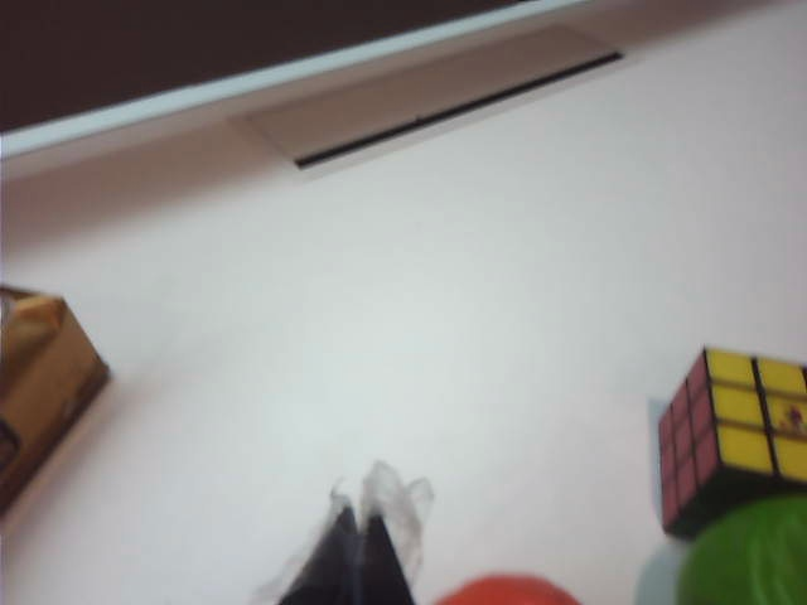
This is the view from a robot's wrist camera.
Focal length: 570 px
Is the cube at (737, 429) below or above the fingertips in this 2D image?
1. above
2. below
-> 1. above
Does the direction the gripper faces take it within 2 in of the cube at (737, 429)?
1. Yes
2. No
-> 2. No
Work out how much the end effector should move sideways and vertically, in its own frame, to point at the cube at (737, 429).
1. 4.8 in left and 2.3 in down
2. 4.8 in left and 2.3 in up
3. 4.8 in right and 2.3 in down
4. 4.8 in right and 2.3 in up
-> 3. 4.8 in right and 2.3 in down
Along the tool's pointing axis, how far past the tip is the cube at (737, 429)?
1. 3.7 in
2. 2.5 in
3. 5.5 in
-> 1. 3.7 in
